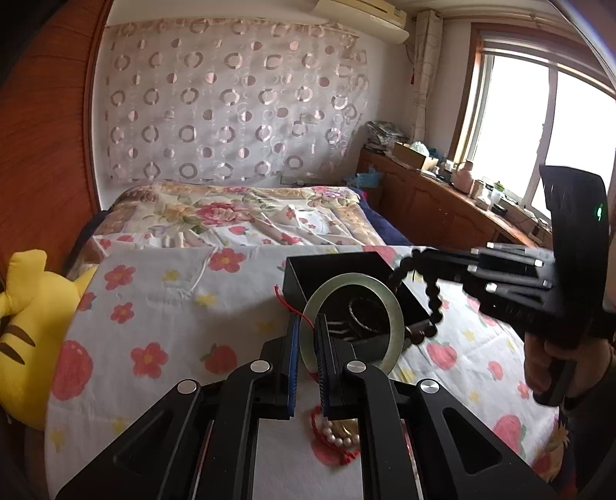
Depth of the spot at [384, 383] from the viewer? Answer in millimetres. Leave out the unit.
69
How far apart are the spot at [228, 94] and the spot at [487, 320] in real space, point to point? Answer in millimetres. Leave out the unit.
2020
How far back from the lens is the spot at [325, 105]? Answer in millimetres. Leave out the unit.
1715
